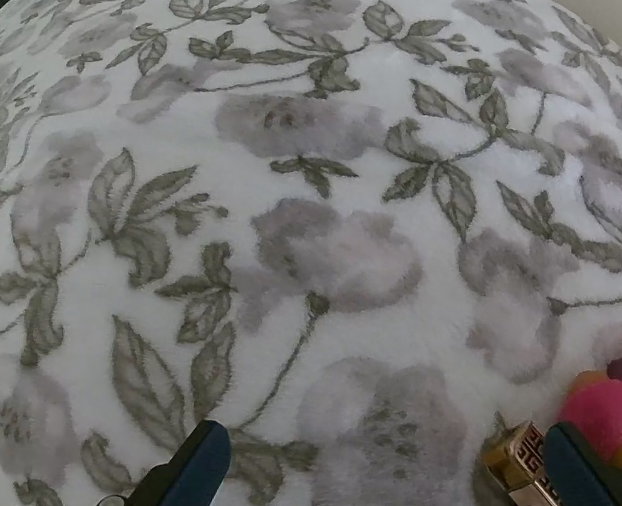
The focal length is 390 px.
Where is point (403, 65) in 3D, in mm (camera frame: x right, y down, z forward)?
(47, -108, 197)

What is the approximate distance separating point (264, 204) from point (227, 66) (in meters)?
0.101

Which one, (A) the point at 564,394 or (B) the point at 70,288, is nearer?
(A) the point at 564,394

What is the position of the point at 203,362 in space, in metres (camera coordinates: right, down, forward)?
(-0.042, 0.039, 0.137)

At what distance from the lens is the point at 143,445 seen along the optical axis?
4.93 inches

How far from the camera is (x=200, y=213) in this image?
160 millimetres

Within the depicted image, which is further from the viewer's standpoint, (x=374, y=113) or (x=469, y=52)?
(x=469, y=52)

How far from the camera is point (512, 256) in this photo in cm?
14.9

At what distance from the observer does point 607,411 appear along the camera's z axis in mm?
93

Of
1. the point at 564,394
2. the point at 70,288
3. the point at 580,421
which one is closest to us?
the point at 580,421

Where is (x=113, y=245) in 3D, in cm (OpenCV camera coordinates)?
(-8.9, -0.7, 15.7)

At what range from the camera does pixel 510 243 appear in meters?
0.152

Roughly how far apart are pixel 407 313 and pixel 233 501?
97mm

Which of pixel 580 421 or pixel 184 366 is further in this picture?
pixel 184 366

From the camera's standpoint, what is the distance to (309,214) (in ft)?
0.520

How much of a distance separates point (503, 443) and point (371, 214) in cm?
10.4

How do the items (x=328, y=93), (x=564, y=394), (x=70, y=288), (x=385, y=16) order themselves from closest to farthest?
(x=564, y=394) < (x=70, y=288) < (x=328, y=93) < (x=385, y=16)

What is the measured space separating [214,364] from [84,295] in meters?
0.071

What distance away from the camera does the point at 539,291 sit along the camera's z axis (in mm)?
143

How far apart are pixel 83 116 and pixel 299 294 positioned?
0.572 ft

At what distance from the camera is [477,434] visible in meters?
0.122

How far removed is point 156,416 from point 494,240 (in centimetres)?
15.6

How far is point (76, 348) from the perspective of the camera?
14.1 centimetres
